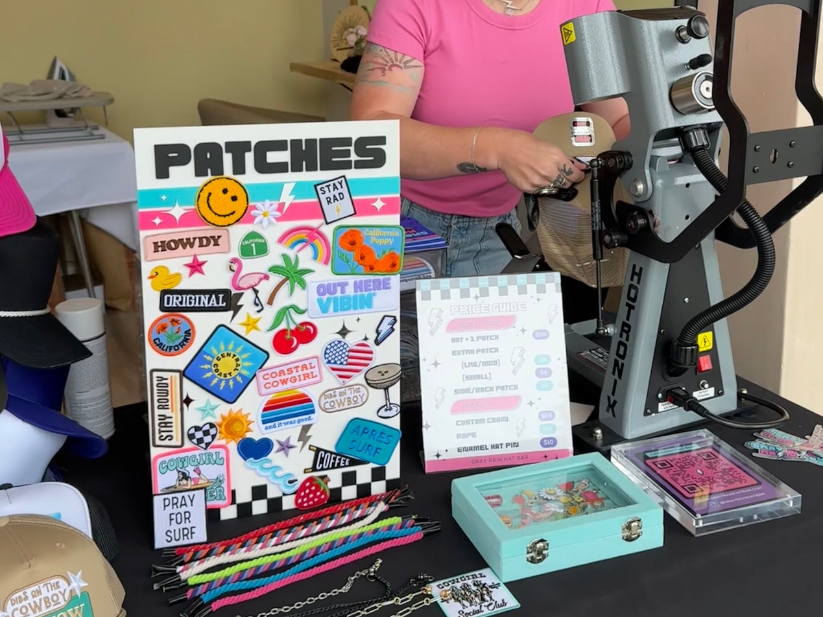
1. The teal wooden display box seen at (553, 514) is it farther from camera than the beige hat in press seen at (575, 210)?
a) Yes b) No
b)
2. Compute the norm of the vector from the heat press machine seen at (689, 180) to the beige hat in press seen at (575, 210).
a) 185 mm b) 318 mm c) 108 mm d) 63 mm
a)
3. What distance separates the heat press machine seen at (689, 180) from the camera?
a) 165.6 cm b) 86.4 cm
a)
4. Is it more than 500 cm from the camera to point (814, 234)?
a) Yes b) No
b)
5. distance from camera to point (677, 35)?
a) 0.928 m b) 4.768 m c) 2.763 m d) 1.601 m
d)
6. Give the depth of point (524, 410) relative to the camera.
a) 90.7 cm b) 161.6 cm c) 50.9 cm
b)
